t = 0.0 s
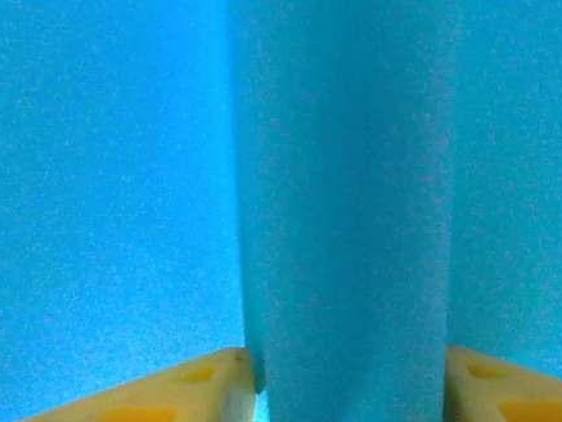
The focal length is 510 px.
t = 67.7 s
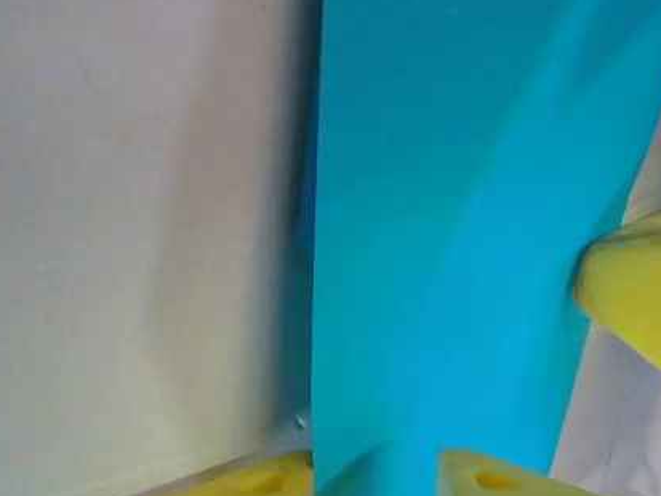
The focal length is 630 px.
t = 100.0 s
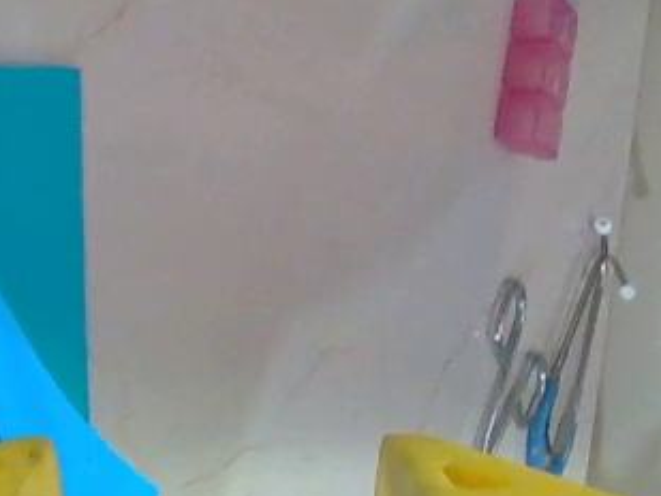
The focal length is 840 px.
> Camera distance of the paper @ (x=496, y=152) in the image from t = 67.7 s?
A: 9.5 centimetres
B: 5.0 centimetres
A
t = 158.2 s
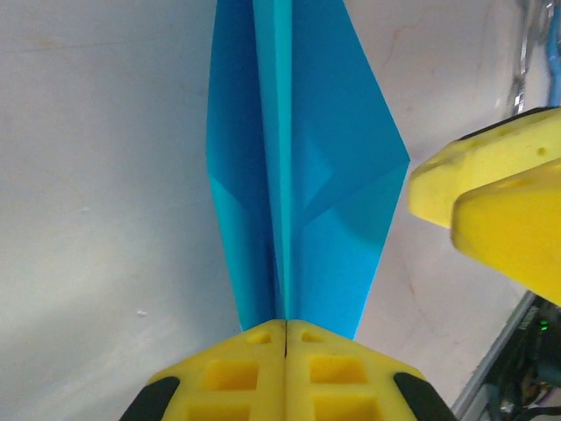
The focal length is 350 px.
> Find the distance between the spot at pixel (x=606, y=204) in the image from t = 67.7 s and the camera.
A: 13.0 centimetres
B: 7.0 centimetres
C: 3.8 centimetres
A
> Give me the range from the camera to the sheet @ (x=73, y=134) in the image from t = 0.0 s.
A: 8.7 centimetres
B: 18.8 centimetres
A
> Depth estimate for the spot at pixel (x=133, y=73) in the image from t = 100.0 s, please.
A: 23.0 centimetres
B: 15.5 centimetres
A
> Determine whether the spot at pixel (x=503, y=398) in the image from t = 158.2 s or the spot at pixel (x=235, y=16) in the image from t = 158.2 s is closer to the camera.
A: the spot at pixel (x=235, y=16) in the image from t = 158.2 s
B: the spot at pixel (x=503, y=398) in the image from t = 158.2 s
A
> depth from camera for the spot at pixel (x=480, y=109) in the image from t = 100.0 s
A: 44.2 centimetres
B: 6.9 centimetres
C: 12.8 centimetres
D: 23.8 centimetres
A
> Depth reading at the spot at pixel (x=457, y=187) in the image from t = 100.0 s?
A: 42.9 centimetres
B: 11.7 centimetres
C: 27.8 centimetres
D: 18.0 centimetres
A
